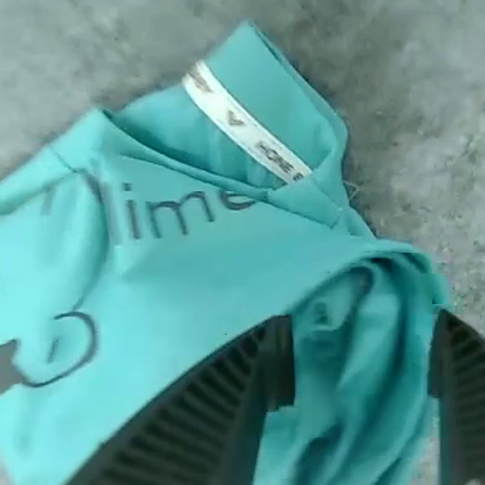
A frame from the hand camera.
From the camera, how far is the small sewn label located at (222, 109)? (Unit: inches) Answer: I'd estimate 7.0 in.
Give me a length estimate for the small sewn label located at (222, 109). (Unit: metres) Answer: Roughly 0.047 m.
